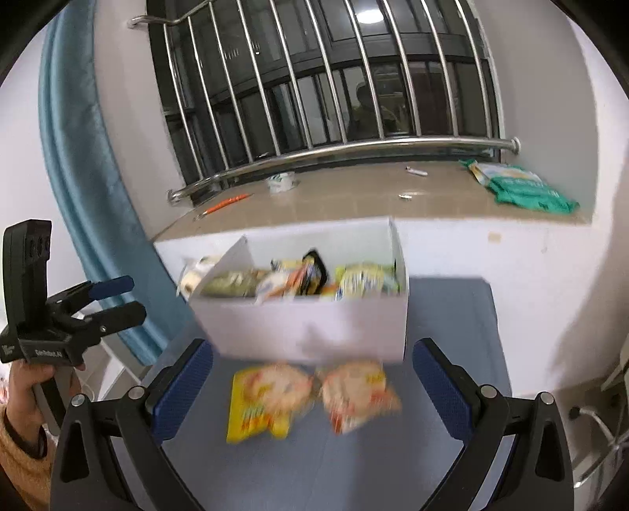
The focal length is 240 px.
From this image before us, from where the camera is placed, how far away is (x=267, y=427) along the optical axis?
0.232 meters

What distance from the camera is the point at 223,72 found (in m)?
0.685

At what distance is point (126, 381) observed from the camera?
770 millimetres

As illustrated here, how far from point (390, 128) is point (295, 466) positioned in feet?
2.946

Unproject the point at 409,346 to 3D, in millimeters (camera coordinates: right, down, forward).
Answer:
(139, 106, 309)

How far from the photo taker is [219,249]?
1.823ft

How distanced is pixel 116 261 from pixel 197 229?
26.5cm

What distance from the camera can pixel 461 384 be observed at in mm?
65

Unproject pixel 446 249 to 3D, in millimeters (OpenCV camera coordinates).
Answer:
(246, -39, 386)

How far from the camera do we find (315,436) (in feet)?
0.765

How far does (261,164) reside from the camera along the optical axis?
0.846m

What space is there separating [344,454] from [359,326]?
5.93 inches

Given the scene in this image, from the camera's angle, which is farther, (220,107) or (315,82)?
(220,107)

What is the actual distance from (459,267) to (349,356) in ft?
0.905

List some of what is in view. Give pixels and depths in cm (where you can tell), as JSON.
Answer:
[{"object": "white box", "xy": [307, 326], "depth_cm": 28.0}, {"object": "orange-trimmed snack packet", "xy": [358, 389], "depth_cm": 23.6}, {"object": "blue curtain", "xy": [91, 165]}, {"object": "yellow snack packet", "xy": [263, 397], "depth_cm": 25.3}]

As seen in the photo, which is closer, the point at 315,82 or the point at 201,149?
the point at 315,82

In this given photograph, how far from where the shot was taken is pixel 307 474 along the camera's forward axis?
19.4cm

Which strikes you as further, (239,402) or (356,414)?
(239,402)
